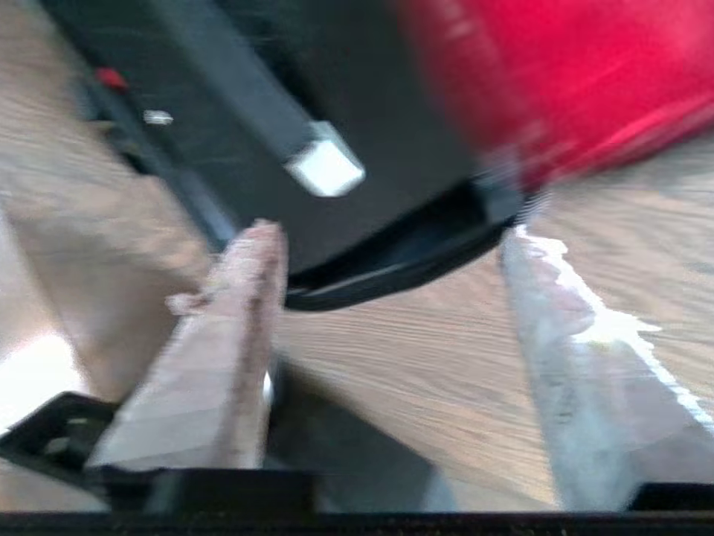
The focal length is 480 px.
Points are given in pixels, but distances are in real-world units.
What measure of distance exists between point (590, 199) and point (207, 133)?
0.277 metres

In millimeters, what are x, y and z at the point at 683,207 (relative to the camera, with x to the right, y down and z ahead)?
(233, -43, 343)

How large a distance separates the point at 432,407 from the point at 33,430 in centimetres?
39.5

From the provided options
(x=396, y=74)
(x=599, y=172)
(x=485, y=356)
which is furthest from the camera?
(x=485, y=356)

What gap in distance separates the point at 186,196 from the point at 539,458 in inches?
17.88

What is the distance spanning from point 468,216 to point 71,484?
1.210 feet

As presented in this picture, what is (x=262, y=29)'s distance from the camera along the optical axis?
232mm

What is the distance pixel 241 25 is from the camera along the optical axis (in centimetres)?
23.3

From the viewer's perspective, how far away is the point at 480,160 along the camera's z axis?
0.747 ft

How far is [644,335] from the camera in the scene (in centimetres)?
40.0

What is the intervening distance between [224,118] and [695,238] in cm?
33.6

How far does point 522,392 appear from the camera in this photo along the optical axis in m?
0.476

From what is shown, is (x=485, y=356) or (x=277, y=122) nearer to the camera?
(x=277, y=122)

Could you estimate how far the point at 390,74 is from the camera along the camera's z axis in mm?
222

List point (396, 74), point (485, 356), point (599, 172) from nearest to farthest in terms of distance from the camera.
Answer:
point (396, 74), point (599, 172), point (485, 356)

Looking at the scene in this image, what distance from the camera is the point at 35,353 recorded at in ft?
2.653

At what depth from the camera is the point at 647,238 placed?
1.186ft

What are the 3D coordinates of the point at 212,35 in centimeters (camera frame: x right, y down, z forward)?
(-7.0, -11.2, 23.0)

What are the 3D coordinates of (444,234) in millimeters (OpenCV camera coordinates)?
(45, -17, 247)

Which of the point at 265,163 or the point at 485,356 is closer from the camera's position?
the point at 265,163

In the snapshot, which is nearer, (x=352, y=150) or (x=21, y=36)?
(x=352, y=150)

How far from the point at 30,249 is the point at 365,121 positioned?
62.2cm

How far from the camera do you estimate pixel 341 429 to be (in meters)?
0.576
